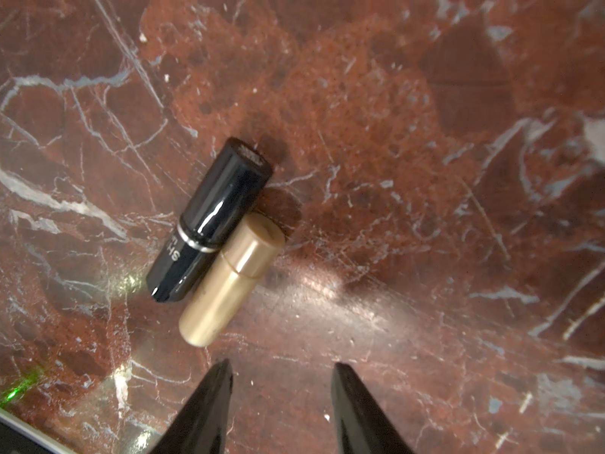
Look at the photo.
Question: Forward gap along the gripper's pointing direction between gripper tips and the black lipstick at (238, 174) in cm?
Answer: 2.4 cm

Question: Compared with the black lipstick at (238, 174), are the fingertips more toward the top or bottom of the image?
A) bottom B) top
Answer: A

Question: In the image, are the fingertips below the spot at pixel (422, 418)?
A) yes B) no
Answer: B

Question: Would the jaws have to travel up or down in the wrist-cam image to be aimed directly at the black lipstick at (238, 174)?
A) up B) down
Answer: A

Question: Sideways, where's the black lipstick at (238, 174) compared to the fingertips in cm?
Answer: left: 1.5 cm

